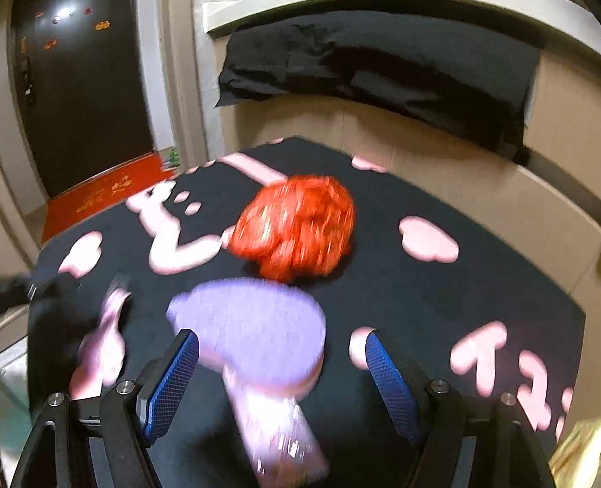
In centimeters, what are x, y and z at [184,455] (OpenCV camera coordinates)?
(-7.1, 13.2, 11.5)

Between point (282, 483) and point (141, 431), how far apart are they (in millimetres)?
108

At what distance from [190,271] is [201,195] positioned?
14.6 centimetres

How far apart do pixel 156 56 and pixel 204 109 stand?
1422mm

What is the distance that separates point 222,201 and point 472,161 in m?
0.334

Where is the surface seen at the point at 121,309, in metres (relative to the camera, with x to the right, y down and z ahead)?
(-0.166, 0.059, 0.200)

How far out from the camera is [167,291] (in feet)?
0.717

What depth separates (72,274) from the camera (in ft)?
0.439

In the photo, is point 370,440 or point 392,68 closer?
point 370,440

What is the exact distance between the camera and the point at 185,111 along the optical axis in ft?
2.224

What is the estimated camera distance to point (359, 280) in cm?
22.8

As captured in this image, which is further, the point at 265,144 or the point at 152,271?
the point at 265,144

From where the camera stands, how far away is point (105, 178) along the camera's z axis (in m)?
1.622

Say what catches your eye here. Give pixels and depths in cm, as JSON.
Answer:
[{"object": "paper slip", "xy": [279, 440], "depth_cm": 12.8}, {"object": "purple sponge", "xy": [257, 319], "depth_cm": 15.7}]

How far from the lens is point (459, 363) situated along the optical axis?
161 mm

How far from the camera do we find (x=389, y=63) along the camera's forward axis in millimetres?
268

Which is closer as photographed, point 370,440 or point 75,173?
point 370,440

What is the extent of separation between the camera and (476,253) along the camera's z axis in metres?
0.254
